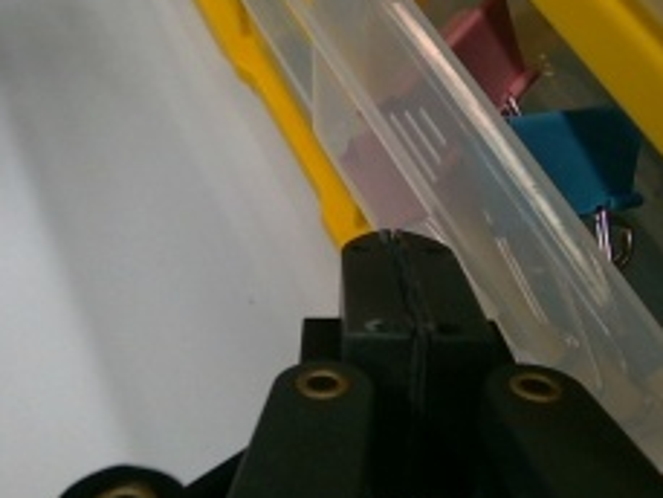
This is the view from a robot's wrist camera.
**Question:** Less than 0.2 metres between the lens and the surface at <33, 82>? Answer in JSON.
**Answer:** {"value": false}

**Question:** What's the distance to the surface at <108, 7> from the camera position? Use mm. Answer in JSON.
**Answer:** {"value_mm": 360}

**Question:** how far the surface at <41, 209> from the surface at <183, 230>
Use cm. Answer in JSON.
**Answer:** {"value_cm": 7.3}

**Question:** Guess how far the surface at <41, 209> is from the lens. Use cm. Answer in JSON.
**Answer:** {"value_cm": 30.9}

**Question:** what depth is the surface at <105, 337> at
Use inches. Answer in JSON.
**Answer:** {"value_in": 11.2}

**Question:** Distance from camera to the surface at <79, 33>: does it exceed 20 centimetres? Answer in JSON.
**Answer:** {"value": true}

